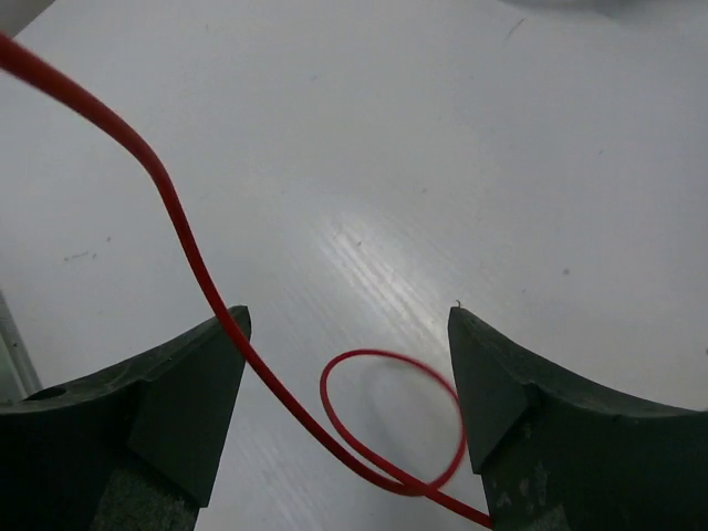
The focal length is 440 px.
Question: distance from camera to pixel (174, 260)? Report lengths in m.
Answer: I'd say 0.284 meters.

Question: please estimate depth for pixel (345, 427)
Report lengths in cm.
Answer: 22.4 centimeters.

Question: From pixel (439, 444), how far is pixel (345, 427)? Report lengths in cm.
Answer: 4.8 centimeters or so.

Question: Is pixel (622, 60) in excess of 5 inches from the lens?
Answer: Yes

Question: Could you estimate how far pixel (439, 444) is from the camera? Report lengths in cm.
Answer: Around 21.1 centimeters.

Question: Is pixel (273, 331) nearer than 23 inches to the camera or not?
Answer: Yes

